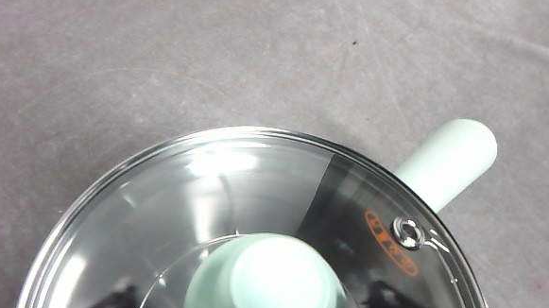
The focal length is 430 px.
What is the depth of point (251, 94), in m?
0.376
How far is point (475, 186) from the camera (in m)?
0.352
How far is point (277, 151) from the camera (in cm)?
18.0
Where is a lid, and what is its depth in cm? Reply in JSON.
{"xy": [201, 190], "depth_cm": 17.6}
